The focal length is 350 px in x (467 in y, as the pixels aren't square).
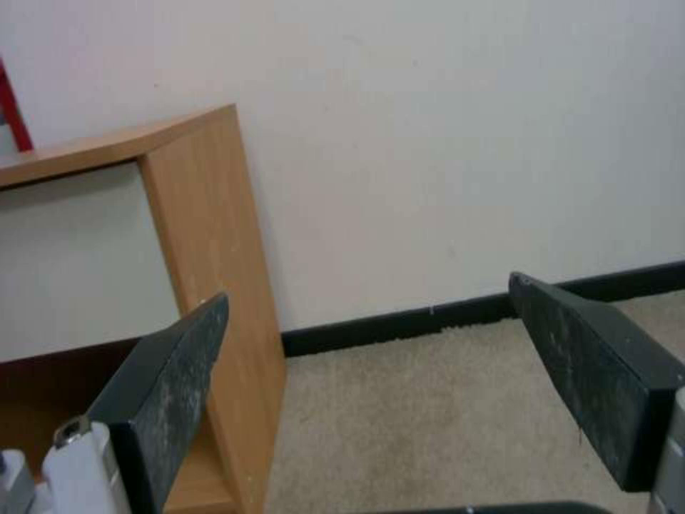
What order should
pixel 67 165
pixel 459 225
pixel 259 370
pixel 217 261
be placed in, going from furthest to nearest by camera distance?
pixel 459 225, pixel 259 370, pixel 217 261, pixel 67 165

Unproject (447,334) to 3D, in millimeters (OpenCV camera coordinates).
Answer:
(245, 134, 826)

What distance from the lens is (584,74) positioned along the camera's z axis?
67.0 cm

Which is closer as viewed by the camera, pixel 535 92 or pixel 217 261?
pixel 217 261

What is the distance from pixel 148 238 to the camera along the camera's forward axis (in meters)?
0.371

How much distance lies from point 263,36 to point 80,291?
44.3 centimetres

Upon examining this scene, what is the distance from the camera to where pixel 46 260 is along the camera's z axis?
1.251ft

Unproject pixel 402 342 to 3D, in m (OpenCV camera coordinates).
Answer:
(0.137, 0.148, 0.828)

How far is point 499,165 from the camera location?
2.362 ft

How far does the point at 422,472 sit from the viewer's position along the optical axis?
570 mm

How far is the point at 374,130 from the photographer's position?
69.4 centimetres

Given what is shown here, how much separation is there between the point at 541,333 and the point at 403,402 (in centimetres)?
61.9

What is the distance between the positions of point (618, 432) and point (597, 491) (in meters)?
0.568

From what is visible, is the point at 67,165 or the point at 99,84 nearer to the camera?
the point at 67,165

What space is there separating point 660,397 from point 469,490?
543mm

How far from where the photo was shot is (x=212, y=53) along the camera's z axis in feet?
2.117

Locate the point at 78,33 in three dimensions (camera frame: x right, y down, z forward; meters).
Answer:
(-0.485, -0.308, 0.631)

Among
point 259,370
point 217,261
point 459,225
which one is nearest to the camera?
point 217,261

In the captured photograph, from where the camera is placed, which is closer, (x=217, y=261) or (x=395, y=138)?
(x=217, y=261)

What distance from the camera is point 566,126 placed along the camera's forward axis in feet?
2.291

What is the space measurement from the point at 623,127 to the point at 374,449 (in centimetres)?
68.8

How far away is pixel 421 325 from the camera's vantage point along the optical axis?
82.8 centimetres

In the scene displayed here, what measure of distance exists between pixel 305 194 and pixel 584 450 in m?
0.599
